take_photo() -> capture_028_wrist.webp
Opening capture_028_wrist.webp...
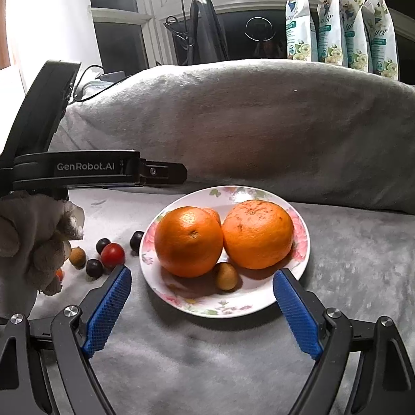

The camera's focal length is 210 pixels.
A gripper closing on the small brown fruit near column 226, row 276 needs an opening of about 23 mm.
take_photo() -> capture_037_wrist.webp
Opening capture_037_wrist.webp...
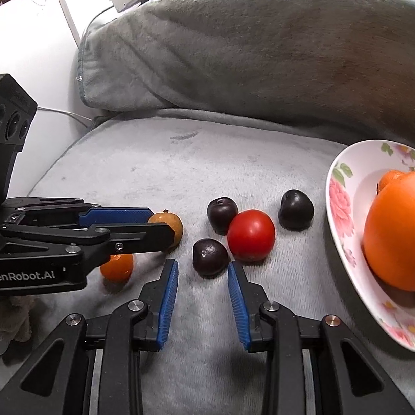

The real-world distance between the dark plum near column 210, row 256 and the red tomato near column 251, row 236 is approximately 28 mm.
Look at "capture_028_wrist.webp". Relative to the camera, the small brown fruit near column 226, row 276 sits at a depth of 182 mm.
